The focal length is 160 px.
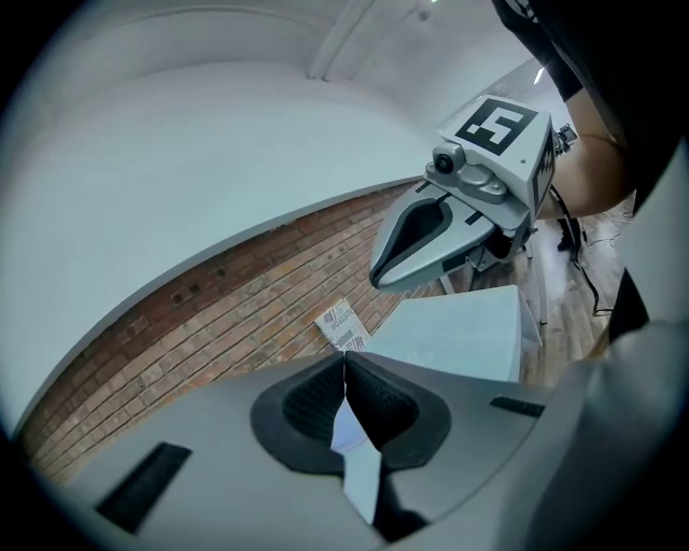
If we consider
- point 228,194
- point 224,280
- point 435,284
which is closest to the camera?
point 228,194

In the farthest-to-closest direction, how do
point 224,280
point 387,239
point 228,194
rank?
point 224,280
point 228,194
point 387,239

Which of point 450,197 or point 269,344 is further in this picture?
point 269,344

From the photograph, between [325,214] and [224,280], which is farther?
[325,214]

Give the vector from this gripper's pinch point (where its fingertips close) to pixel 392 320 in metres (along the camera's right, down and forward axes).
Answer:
(0.241, 0.227, 0.717)

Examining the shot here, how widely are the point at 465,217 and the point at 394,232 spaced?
0.06 m

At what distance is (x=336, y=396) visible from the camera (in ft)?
0.28

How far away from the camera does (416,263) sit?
4.21 inches

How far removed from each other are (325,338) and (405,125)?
8.776 feet

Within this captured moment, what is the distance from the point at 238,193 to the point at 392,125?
1.90 metres

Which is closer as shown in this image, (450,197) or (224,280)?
(450,197)

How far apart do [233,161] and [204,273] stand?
46.5 centimetres

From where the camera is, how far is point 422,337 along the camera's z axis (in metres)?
0.56

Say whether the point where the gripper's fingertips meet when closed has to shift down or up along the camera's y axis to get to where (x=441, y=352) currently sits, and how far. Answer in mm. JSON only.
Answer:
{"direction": "down", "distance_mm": 217}

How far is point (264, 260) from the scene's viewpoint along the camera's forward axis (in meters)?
0.64

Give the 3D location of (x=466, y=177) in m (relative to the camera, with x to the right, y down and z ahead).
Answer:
(0.087, -0.066, 0.091)

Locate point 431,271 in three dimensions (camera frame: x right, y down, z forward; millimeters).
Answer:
(59, 3, 104)

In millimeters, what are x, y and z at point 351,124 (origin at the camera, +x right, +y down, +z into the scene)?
(43, -1128, 1021)

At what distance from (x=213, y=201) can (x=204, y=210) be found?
0.05 metres

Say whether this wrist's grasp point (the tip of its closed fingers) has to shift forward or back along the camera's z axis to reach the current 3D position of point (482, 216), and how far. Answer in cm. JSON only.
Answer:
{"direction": "back", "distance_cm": 2.1}

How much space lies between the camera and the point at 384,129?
1.29 metres

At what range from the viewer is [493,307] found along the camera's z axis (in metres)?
0.45

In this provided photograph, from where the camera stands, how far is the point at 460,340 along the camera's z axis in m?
0.43

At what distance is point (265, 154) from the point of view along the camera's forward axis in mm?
597

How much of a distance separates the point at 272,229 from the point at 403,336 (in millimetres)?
741

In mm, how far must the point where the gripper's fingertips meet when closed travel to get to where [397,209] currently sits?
125

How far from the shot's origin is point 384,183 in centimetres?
102.0
